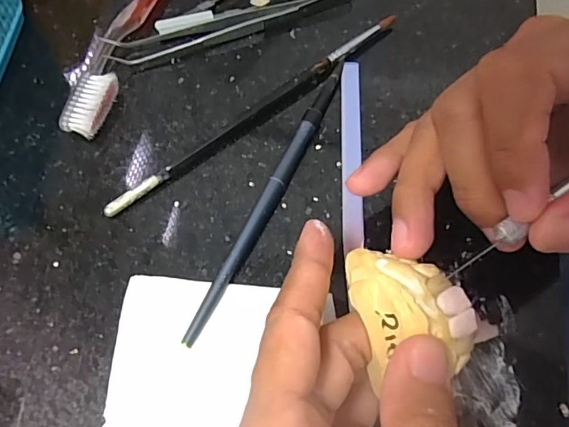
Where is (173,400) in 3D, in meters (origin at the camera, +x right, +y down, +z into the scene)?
(-0.043, 0.072, 0.180)

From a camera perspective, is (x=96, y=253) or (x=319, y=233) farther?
(x=96, y=253)

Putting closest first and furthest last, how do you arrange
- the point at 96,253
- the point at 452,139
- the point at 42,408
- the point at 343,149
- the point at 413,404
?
the point at 413,404 → the point at 452,139 → the point at 42,408 → the point at 96,253 → the point at 343,149

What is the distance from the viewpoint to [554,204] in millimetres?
142

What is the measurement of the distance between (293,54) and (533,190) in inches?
6.51

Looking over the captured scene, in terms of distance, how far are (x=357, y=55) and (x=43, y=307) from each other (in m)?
0.20

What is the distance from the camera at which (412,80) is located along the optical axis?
0.847 feet

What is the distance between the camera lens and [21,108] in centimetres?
24.7

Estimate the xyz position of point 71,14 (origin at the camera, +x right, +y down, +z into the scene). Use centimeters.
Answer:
(-12.8, -12.0, 27.8)

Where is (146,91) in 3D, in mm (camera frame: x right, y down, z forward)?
(-75, -67, 254)

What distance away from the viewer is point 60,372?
191 millimetres

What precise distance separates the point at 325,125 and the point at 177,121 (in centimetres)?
7.7

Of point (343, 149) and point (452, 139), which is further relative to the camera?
point (343, 149)

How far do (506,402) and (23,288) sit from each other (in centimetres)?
20.8

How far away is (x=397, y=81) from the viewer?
0.26 meters

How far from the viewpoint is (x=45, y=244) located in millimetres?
215

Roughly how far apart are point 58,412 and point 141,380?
1.48 inches

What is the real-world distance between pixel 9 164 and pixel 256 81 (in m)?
0.14

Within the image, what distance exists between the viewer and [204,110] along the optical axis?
24.9cm

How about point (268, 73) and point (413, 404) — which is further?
point (268, 73)

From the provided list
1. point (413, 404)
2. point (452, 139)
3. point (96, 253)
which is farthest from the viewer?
point (96, 253)

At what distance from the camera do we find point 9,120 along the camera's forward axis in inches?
9.60

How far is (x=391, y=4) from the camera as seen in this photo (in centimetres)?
28.3
